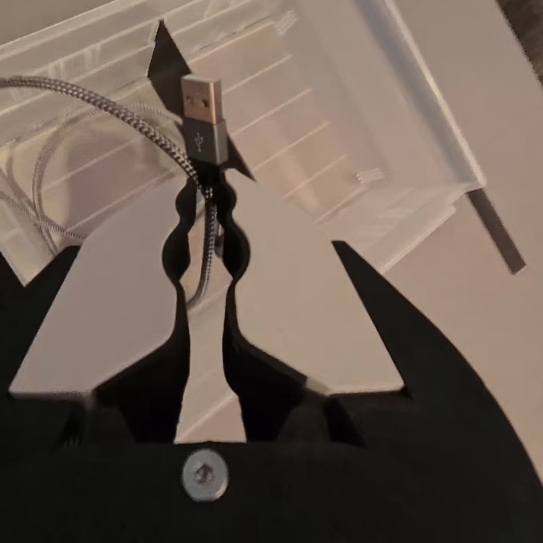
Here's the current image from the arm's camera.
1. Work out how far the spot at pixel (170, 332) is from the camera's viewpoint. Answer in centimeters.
Approx. 7.5cm.
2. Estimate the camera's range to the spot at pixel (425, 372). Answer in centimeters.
Approx. 7.6cm.
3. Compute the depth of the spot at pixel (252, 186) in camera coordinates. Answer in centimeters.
Approx. 11.6cm.
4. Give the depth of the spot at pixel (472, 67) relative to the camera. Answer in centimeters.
Approx. 43.3cm.
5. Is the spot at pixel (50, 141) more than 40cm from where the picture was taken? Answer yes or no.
No.
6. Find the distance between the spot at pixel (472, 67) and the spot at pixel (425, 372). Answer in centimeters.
Approx. 47.2cm.
